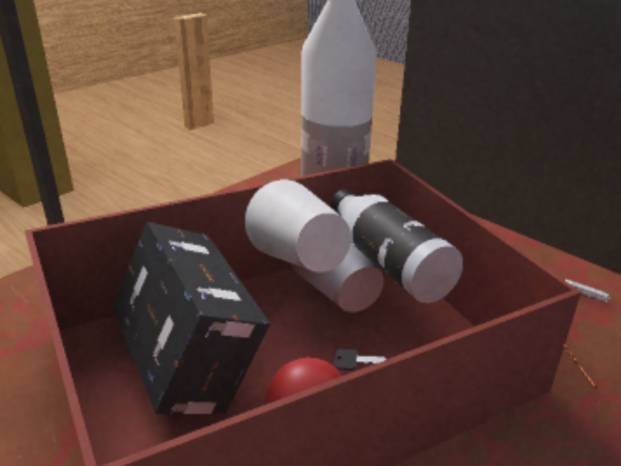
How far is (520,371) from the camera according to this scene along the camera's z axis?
526 millimetres

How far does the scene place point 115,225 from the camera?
0.613m

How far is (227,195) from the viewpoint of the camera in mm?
653

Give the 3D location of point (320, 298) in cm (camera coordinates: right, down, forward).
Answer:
(1.2, 7.4, 69.1)

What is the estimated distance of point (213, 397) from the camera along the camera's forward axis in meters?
0.527

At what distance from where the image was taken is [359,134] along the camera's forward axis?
29.24 inches

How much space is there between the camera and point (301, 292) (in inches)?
27.52

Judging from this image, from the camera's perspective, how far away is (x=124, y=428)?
53.2 centimetres

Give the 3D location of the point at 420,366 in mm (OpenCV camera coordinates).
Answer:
(82, 99, 450)

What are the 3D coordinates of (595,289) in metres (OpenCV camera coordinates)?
(0.336, 0.066, 0.696)

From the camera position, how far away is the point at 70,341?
626 millimetres

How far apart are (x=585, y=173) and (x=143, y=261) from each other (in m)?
0.745

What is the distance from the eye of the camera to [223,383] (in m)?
0.525
